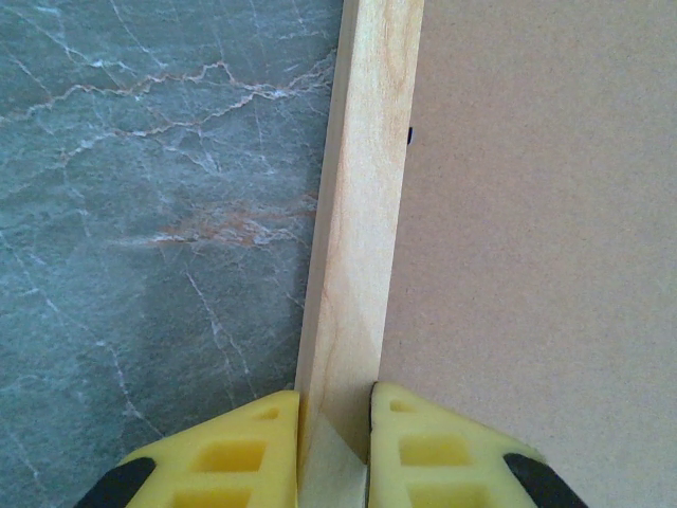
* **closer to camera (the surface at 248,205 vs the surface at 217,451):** surface at 217,451
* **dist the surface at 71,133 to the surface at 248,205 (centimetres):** 4
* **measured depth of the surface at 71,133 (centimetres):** 9
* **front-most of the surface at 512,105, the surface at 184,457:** surface at 184,457
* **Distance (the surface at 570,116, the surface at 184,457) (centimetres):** 13
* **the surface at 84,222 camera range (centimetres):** 9
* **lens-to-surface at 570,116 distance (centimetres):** 12
